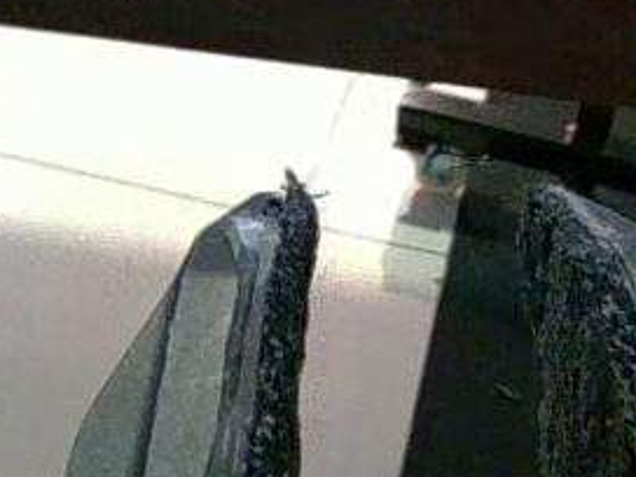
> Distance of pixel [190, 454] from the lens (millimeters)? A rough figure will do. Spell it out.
seventy-three millimetres
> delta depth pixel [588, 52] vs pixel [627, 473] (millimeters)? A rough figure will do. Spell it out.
two hundred twenty millimetres
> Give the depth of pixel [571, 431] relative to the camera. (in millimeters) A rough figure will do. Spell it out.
ninety-four millimetres
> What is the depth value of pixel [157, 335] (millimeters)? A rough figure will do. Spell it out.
eighty-four millimetres
